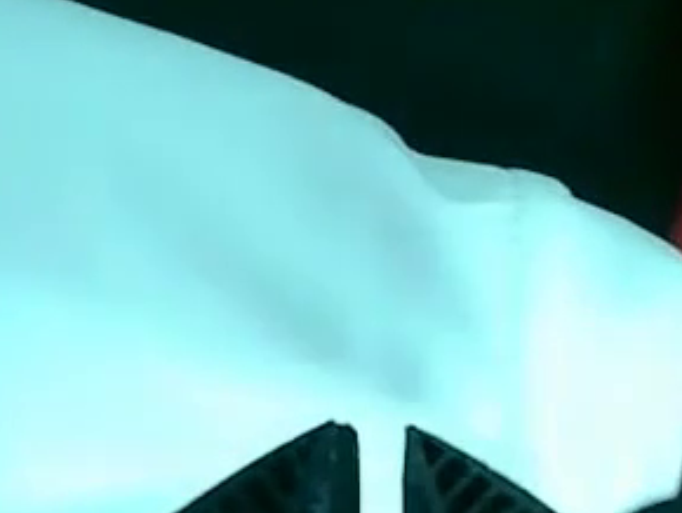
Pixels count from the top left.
Seen from the camera, pixel (x=36, y=391) lies at a depth of 15.5 cm.
Pixel (x=654, y=147) sits 15.0 cm from the camera.
The camera is separated from pixel (x=17, y=511) by 16.0 cm.
